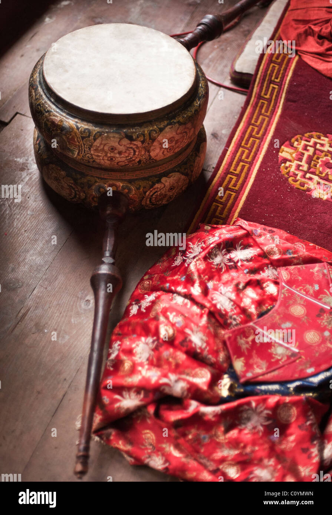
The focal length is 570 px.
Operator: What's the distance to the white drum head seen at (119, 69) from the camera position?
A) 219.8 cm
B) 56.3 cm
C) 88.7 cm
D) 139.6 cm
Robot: D
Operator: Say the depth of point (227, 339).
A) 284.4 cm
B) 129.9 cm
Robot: B
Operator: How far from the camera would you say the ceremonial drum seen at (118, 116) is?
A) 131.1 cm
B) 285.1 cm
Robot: A
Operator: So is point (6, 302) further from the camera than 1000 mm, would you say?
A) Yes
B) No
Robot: A
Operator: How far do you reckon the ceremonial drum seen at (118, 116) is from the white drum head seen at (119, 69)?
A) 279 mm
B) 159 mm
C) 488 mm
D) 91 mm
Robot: B
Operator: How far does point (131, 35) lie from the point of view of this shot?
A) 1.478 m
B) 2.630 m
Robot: A
